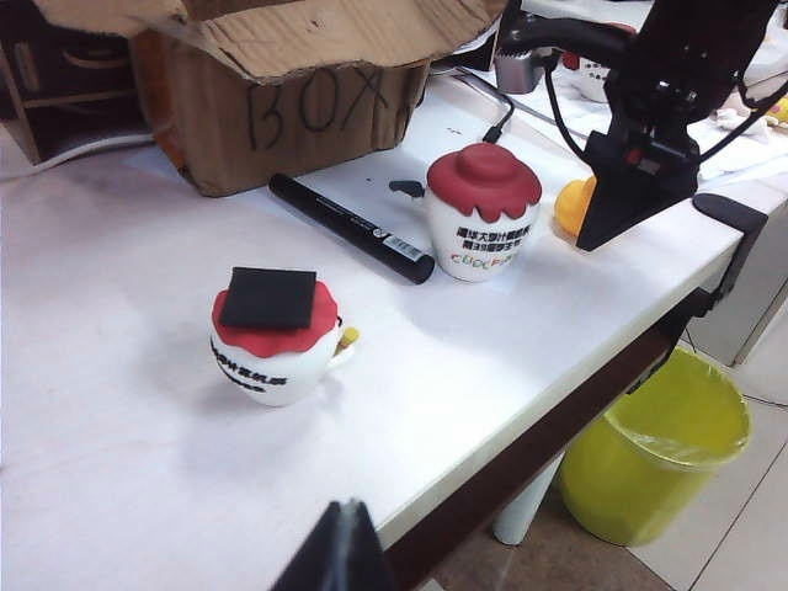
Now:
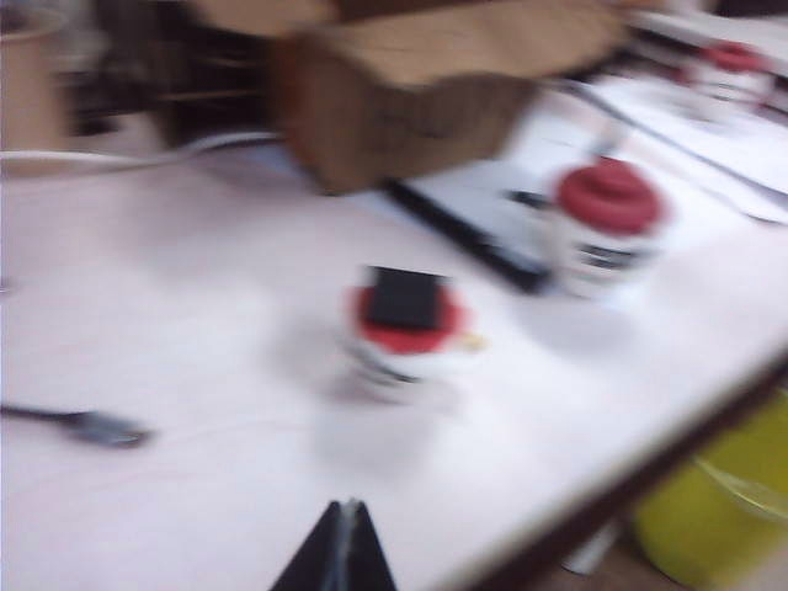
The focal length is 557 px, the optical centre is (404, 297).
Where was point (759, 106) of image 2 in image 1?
hidden
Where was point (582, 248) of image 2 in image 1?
[457, 232]
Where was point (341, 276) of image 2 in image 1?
[220, 280]
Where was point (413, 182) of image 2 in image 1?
[298, 178]
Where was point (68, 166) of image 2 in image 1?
out of view
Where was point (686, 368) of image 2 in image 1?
[563, 342]
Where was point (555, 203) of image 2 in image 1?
[428, 190]
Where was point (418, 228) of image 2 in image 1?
[303, 224]
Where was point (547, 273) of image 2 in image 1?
[432, 261]
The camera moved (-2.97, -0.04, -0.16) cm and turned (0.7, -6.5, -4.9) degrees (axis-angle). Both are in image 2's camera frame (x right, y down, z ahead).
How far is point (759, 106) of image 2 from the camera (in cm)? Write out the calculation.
Same point in image 1: hidden, so can't triangulate
Depth by eye ≈ 63.5 cm
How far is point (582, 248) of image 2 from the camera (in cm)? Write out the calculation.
Same point in image 1: (457, 232)
Lens distortion: small
With the camera's turn undone = (457, 232) rotated by (-0.7, 6.5, 4.9) degrees = (527, 245)
Disparity in x = 527 - 582 = -55 px
Pixels from centre = 527 - 404 = 123 px
Depth = (focal length × move right - pixels from centre × move ahead) / disparity = (557 × (-2.97) - 123 × (-0.16)) / (-55) = (-1654.29 - (-19.68)) / (-55) = -1634.61 / (-55) = 29.7 cm
